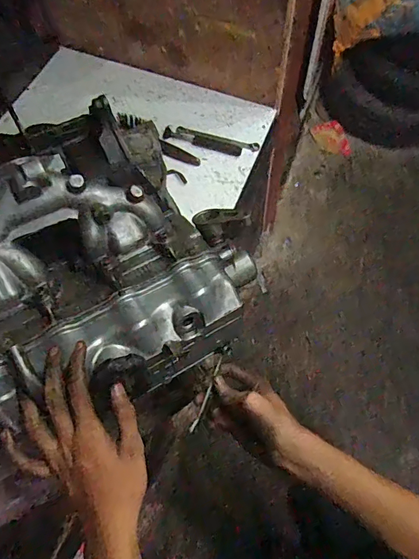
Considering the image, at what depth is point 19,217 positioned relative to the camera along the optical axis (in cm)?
43.8

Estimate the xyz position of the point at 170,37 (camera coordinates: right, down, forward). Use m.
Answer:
(-0.085, -0.525, 0.893)

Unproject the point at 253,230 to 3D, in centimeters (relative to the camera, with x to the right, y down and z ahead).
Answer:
(15.7, -17.4, 148.7)

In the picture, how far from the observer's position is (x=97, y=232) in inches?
18.05

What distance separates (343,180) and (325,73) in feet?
1.437

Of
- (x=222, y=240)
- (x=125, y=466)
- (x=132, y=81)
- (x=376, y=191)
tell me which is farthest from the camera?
(x=376, y=191)

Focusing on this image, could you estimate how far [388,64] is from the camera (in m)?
1.436

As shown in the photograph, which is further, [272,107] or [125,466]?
[272,107]

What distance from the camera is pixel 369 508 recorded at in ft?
1.359

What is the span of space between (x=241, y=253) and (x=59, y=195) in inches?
8.82

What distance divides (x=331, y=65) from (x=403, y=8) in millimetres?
336

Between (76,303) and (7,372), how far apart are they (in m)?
0.098

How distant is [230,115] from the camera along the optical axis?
3.035ft

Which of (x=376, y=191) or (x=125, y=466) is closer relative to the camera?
(x=125, y=466)

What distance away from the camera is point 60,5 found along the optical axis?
914 millimetres

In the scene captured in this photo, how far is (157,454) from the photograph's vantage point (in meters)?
0.464

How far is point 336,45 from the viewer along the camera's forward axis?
4.906ft

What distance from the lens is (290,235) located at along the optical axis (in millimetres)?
1540

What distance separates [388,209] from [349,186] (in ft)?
0.627

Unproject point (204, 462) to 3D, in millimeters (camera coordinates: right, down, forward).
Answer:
(-5, 200, 470)

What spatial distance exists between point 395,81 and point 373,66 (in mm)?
100

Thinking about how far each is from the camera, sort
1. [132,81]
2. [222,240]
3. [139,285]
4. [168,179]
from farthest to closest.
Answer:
[132,81], [168,179], [222,240], [139,285]

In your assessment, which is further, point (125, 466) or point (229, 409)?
point (229, 409)
